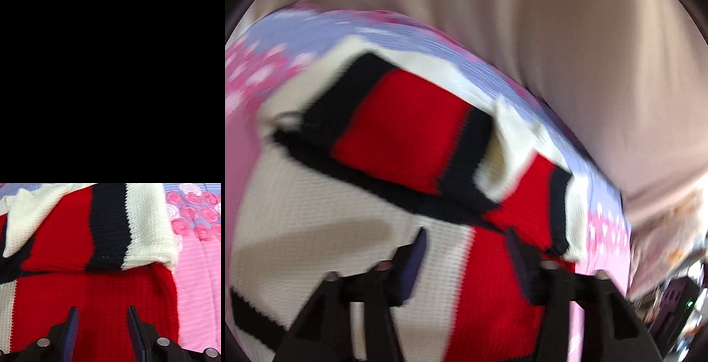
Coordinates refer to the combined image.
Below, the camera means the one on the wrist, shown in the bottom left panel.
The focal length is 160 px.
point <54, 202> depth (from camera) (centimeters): 24
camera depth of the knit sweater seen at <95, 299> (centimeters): 19
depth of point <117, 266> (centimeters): 18
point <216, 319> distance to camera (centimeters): 15
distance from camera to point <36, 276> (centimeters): 21
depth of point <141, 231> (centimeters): 18
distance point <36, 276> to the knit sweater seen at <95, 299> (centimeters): 9
